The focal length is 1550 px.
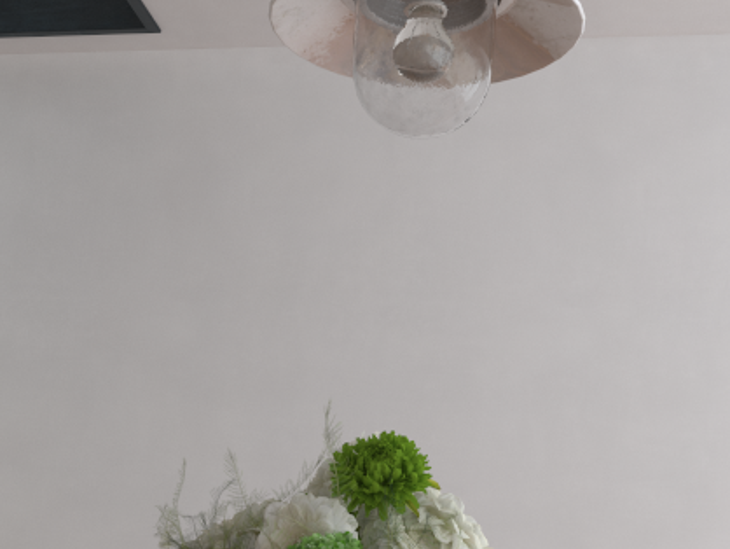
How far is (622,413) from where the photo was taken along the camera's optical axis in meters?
3.38

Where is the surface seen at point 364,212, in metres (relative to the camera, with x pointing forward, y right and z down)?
(3.61, 0.00, -0.14)

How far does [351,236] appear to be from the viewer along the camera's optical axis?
11.8 ft

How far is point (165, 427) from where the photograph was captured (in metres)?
3.54

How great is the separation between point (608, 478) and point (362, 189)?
87 cm

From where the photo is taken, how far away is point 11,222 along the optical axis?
12.3 ft

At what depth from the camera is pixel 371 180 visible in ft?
11.9

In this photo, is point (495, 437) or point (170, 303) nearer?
point (495, 437)

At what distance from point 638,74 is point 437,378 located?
0.83 metres

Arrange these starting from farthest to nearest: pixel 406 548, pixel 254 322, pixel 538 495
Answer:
pixel 254 322
pixel 538 495
pixel 406 548

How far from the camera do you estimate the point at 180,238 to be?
3668mm

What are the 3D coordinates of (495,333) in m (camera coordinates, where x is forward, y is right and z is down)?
(3.47, 0.29, 0.13)

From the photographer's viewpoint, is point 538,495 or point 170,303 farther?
point 170,303

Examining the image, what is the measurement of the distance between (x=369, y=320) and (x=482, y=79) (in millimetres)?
1754

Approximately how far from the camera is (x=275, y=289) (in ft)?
11.8

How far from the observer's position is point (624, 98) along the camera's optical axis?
3.58 meters

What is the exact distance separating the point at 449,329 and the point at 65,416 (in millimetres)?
919

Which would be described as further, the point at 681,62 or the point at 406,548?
the point at 681,62

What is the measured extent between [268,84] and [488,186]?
1.96 ft

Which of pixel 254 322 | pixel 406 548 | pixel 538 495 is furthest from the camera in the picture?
pixel 254 322

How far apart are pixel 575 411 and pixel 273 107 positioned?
103 centimetres

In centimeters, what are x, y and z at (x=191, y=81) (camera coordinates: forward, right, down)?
(378, -43, -47)

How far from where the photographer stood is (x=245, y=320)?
358cm
